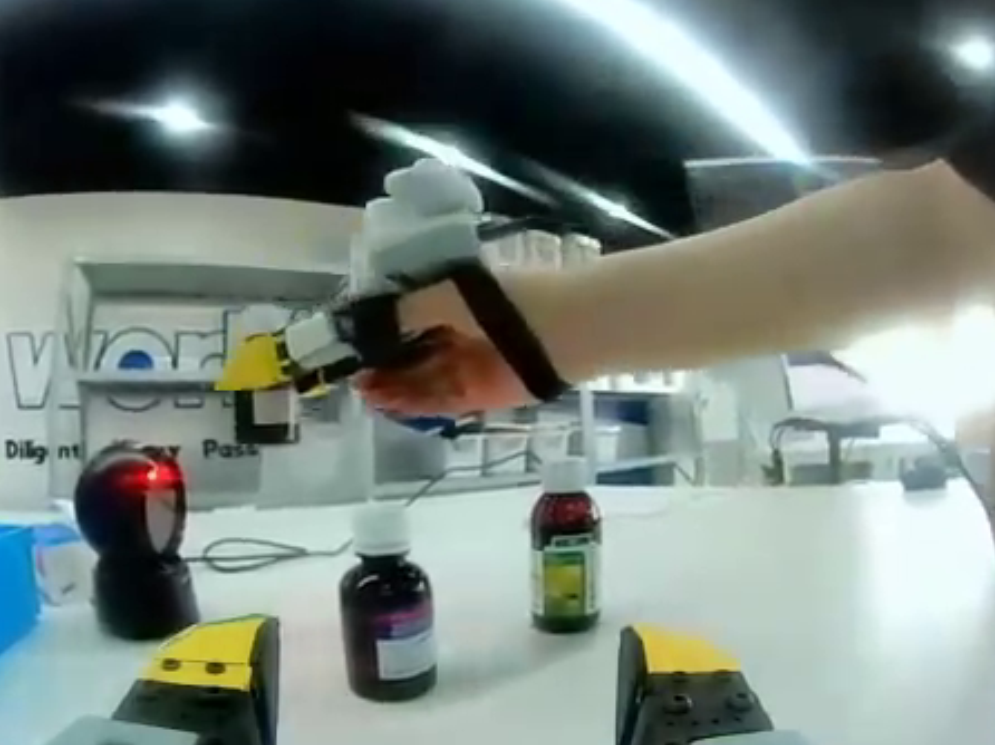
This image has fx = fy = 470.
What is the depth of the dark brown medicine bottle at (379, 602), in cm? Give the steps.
Physical size ≈ 4.4 cm
Edges: (342, 605), (431, 598)
Apparent size = √((431 − 342)² + (605 − 598)²) = 89 px
Distance = focal length × physical size ÷ apparent size = 470 × 4.4 ÷ 89 = 23.2 cm
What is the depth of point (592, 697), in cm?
19.6
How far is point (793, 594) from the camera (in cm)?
26.0
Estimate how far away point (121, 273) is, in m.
1.205
